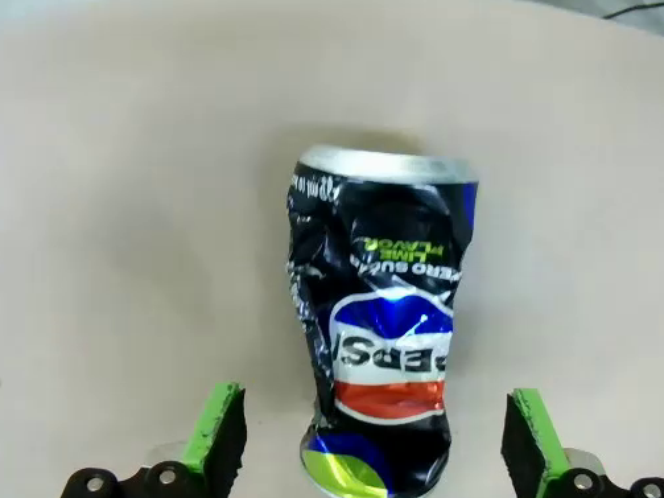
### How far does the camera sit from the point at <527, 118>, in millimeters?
Approximately 158 millimeters.

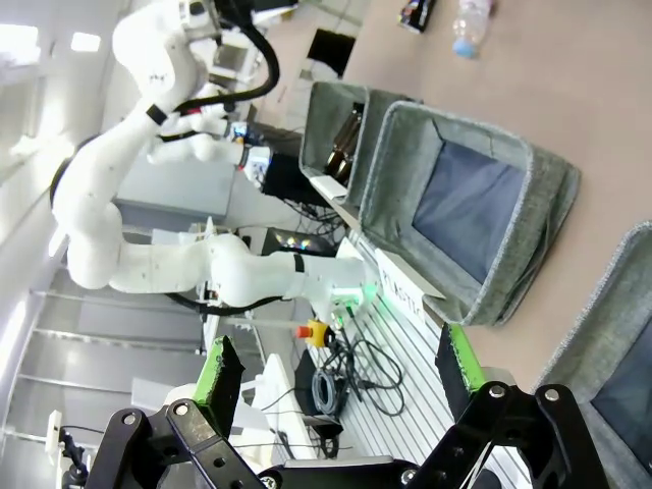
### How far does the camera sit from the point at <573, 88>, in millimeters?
Approximately 357 millimeters.

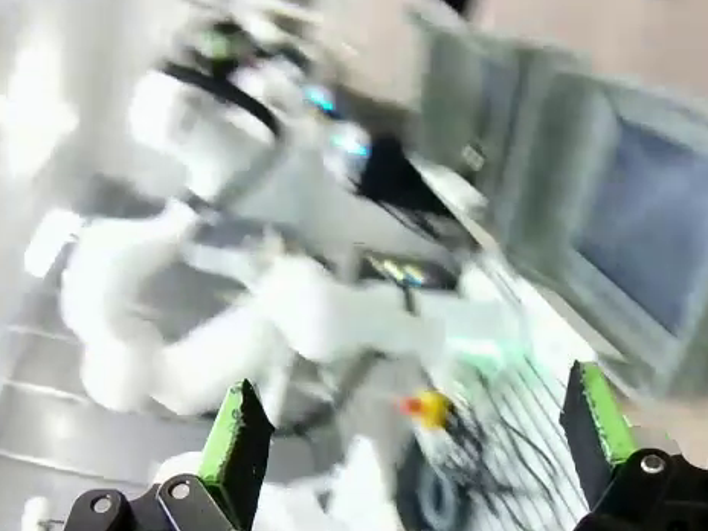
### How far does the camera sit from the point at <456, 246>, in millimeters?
Approximately 2256 millimeters.

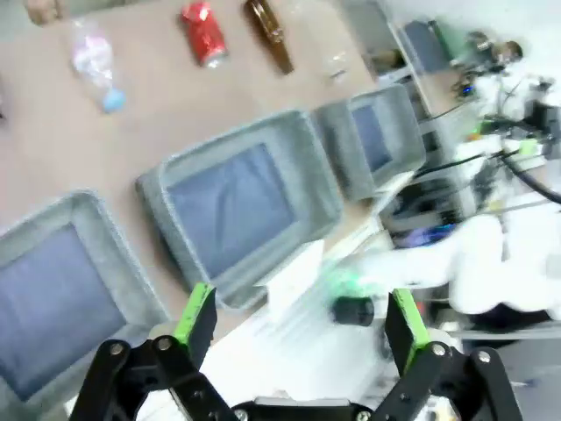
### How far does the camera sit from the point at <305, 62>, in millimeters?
Approximately 685 millimeters.

